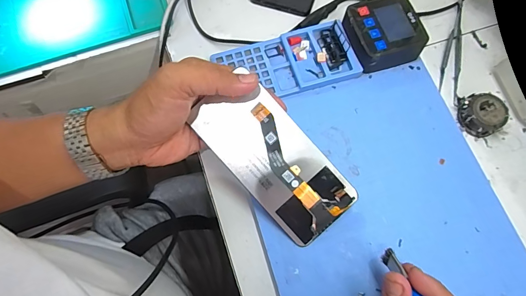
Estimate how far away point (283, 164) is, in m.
0.305
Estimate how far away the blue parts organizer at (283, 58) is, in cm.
37.4
